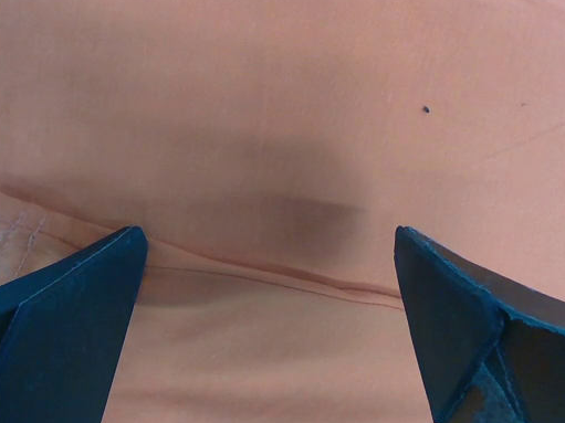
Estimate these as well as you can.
| the cloth near (207, 72) z-depth | 14 cm. |
| fingertip-to-cloth near (207, 72) lateral offset | Left: 2 cm. |
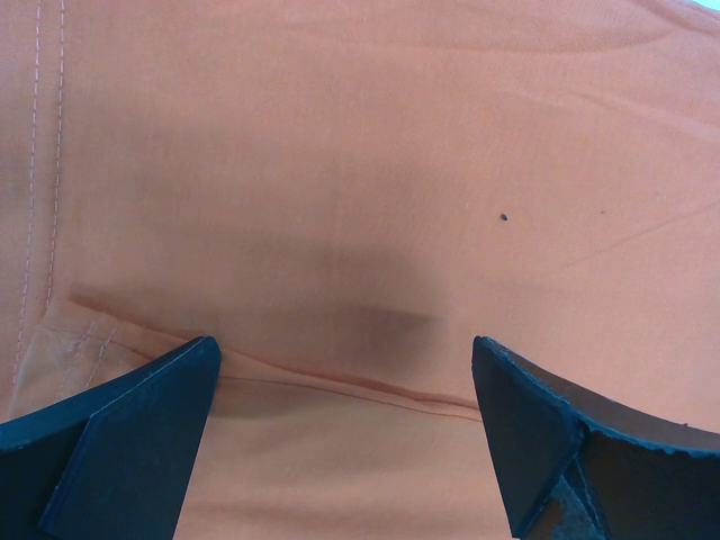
| the cloth near (284, 179) z-depth | 14 cm. |
| fingertip-to-cloth near (284, 179) lateral offset | Left: 2 cm. |
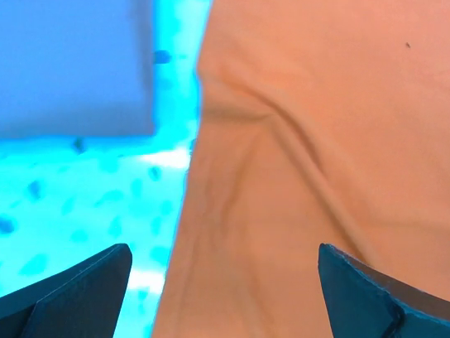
| the cloth near (350, 132) z-depth | 26 cm. |
| fingertip-to-cloth near (350, 132) lateral offset | Right: 10 cm. |
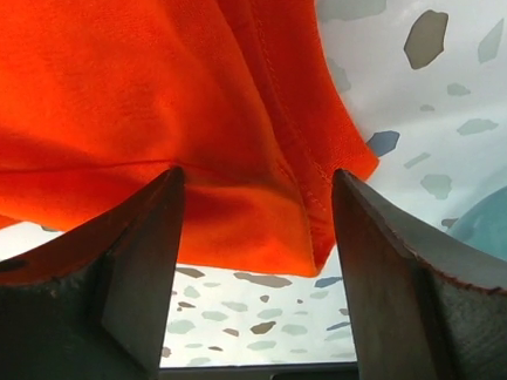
| the cloth near (96, 0) z-depth | 11 cm. |
| fingertip-to-cloth near (96, 0) lateral offset | Left: 4 cm. |
